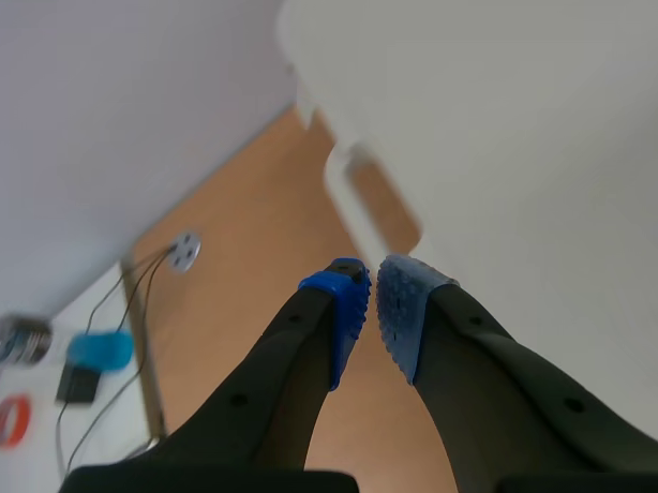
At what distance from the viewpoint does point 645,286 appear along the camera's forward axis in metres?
0.206

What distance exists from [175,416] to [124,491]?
2.102 ft

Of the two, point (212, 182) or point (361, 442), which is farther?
point (212, 182)

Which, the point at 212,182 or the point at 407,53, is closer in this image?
the point at 407,53

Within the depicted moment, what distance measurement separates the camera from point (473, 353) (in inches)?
3.24

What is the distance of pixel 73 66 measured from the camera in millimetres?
553

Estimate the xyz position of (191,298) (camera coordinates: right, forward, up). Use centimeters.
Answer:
(-21.8, 66.7, -8.2)

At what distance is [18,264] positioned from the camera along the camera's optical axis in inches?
30.01

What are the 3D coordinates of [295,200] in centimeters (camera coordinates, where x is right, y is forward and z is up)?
(-4.9, 62.1, 6.7)

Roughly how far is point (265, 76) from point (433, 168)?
475mm

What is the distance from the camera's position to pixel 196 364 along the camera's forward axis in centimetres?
62.0

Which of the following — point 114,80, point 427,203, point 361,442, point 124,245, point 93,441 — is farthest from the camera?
point 124,245

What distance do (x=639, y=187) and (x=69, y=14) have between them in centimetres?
60.6

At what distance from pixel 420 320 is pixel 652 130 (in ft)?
0.699

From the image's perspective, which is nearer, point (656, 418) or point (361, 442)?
point (656, 418)

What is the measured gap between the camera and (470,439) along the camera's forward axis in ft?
0.277

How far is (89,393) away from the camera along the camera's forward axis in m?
0.689

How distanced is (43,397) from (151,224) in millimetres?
374

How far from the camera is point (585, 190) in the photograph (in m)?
0.234

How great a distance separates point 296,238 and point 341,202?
27.1 centimetres

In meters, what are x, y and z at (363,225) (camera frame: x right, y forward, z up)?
(0.026, 0.313, 0.015)

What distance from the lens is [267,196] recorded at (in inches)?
25.64

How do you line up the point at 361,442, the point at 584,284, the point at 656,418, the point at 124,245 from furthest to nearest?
the point at 124,245 > the point at 361,442 > the point at 584,284 > the point at 656,418
